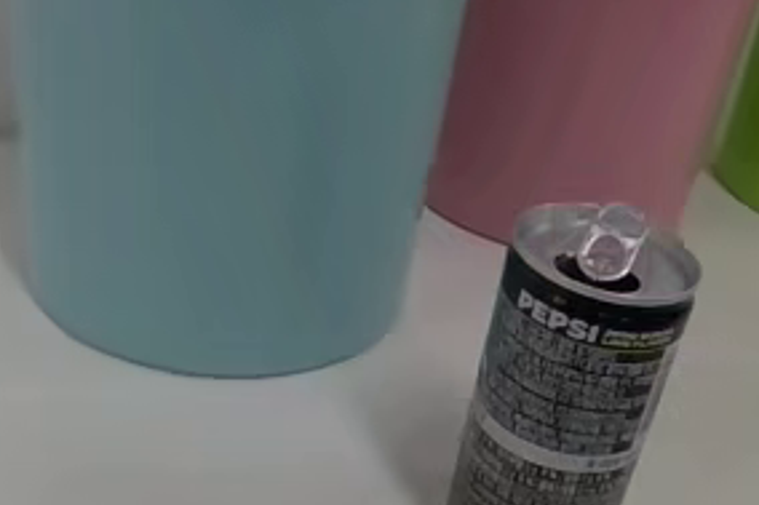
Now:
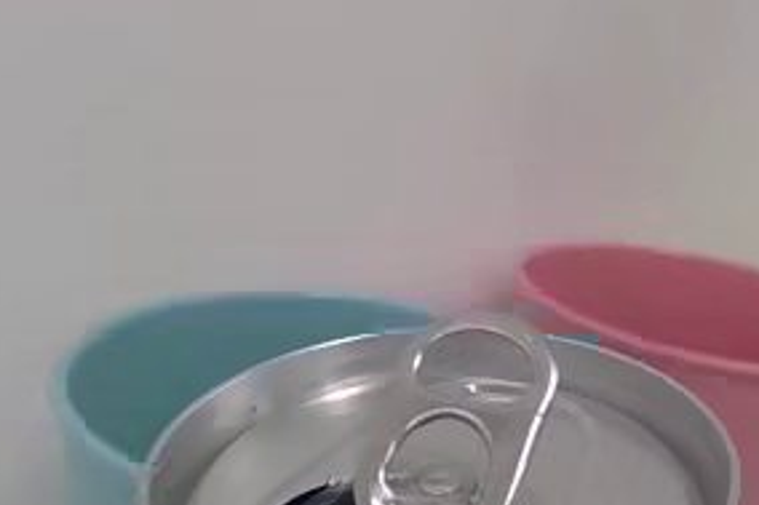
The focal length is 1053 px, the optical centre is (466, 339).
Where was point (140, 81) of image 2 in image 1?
out of view
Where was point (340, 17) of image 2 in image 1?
out of view
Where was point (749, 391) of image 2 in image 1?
out of view
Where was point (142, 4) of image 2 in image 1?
out of view
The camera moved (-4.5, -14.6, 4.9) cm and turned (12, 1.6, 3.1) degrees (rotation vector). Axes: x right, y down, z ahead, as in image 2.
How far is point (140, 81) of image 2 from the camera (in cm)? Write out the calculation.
Same point in image 1: out of view, so can't triangulate
Depth ≈ 37.6 cm
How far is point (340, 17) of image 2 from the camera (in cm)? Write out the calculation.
Same point in image 1: out of view, so can't triangulate
Depth ≈ 40.5 cm
